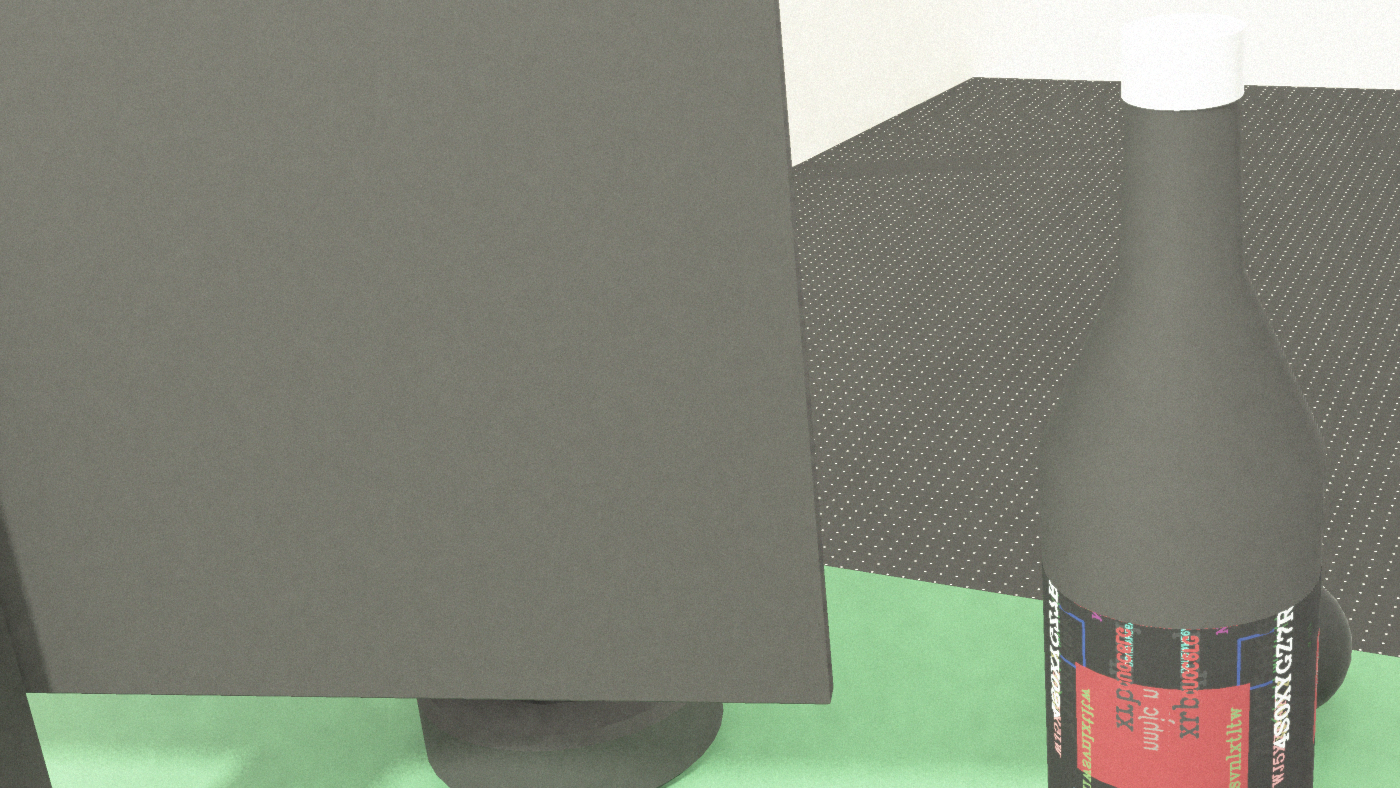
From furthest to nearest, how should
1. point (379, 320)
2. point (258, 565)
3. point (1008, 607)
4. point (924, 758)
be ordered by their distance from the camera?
point (1008, 607)
point (924, 758)
point (258, 565)
point (379, 320)

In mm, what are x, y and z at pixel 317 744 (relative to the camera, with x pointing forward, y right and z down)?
(759, -155, 142)

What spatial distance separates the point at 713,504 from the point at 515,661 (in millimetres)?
80

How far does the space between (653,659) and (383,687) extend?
82mm

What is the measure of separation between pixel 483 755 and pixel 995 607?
24.0 cm

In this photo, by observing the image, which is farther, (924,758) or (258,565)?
(924,758)

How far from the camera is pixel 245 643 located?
1.797 ft

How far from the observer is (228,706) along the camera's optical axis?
792mm

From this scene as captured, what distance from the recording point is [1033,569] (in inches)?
107.51

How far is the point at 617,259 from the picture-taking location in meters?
0.478

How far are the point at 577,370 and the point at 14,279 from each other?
0.517 ft

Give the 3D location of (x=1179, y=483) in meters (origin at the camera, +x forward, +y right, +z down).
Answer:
(0.480, 0.123, 0.023)

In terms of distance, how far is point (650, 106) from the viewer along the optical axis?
460mm

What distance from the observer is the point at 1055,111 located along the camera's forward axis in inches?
193.39

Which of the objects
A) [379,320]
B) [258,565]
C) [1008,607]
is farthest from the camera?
[1008,607]

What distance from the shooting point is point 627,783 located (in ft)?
2.281

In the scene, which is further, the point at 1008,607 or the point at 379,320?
the point at 1008,607

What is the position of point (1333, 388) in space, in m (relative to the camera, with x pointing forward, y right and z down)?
(3.196, 1.080, -0.009)

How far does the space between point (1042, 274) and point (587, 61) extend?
3451 millimetres

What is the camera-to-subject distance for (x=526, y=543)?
1.697ft

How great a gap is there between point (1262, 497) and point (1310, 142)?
4.236 meters

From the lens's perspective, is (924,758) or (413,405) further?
(924,758)

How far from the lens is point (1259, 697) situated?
0.504 meters
